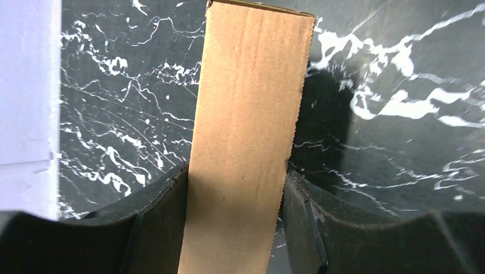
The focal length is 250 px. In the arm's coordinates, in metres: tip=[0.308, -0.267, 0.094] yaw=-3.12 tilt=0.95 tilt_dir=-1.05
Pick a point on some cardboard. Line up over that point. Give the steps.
Cardboard: at (258, 34)
Going straight down, the gripper lands at: (234, 168)
Error right in the image ≈ 0.026 m
Error up in the image ≈ 0.068 m
Image right, in the arm's axes = (cos(yaw), sin(yaw)) = (cos(-3.12), sin(-3.12)) = (-1.000, -0.022)
Image up, in the arm's axes = (-sin(yaw), cos(yaw)) = (0.022, -1.000)
Move = error right × image right + error up × image up = 0.026 × (-1.000, -0.022) + 0.068 × (0.022, -1.000) = (-0.025, -0.069) m
Target = tip + move = (0.308, -0.267) + (-0.025, -0.069) = (0.283, -0.336) m
Distance to move = √((-0.025)² + (-0.069)²) = 0.073 m
Lined up before moving (within 0.02 m)? 0.073 ≥ 0.02, so no
